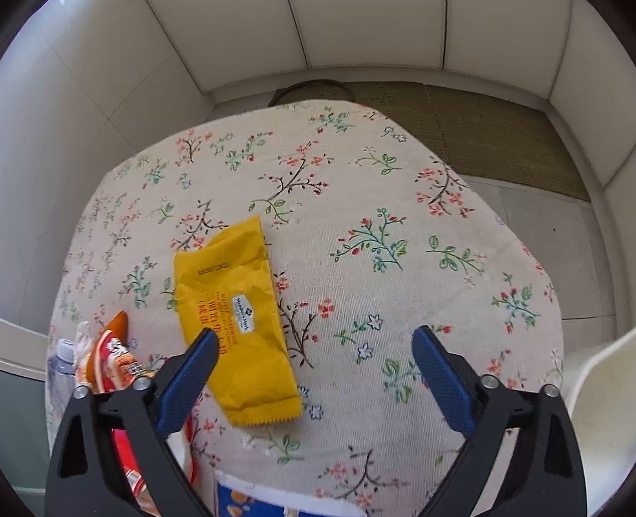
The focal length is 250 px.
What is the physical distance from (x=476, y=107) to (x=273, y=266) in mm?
776

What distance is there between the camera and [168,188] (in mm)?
216

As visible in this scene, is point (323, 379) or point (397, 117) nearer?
point (323, 379)

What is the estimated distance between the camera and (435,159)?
183 millimetres

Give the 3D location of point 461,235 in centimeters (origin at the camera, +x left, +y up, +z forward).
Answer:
(-10.1, 1.6, 15.7)

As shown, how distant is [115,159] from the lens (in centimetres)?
43.6

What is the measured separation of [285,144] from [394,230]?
0.12 metres

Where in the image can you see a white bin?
(602, 401)

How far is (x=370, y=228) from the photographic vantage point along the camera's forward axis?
0.553 feet

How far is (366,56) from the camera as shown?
0.54 meters

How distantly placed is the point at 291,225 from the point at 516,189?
0.56 meters

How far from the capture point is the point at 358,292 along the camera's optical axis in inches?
6.02

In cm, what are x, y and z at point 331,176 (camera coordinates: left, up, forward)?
(-1.1, 6.4, 18.9)

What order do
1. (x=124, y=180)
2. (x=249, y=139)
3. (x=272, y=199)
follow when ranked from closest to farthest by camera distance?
(x=272, y=199) → (x=249, y=139) → (x=124, y=180)

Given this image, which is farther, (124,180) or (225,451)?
(124,180)

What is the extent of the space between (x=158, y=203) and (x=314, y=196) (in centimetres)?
16.1

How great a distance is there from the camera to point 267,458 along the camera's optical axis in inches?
4.75

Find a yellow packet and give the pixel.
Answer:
(235, 315)

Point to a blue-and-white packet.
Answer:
[280,507]

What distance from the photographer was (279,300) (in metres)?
0.16
